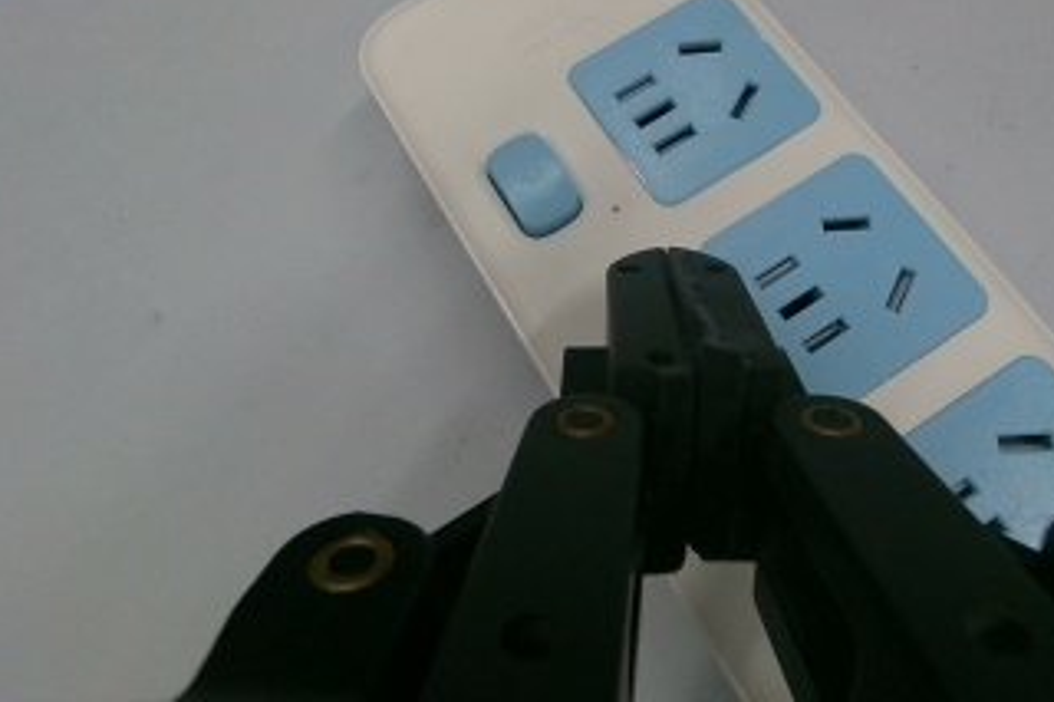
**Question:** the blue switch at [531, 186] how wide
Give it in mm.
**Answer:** 11 mm

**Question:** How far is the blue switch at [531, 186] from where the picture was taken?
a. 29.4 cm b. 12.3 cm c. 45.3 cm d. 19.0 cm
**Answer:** b

